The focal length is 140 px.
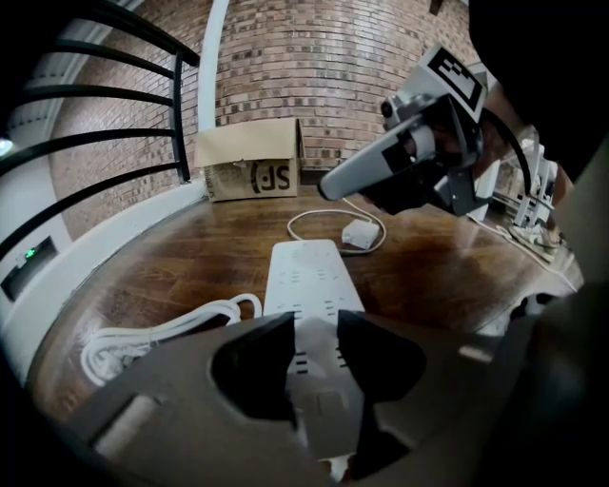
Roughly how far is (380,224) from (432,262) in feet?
0.525

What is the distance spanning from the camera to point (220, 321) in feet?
0.429

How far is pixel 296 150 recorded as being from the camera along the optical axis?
467mm

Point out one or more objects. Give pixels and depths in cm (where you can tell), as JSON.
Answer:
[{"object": "black railing", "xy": [118, 133]}, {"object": "white charger", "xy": [361, 233], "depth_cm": 25.3}, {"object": "cardboard box", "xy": [249, 166], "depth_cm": 50.1}]

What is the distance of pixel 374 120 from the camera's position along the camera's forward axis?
649 millimetres

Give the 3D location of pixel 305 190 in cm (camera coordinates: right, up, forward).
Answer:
(-1.1, 25.7, 69.4)

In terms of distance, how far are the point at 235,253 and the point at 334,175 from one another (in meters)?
0.220

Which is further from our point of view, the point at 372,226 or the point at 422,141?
the point at 372,226

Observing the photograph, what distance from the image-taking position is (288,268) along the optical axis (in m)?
0.150

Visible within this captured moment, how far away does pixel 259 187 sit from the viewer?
54.8cm

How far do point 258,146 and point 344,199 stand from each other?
371mm

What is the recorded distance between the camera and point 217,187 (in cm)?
53.8

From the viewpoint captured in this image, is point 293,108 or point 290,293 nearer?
point 290,293

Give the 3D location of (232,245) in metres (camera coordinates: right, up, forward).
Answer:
(-0.149, -0.008, 0.264)

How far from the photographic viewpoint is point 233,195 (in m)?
0.560

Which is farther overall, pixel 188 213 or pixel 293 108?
pixel 293 108

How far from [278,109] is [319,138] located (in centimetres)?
28.9

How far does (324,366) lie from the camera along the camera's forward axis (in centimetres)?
8.6
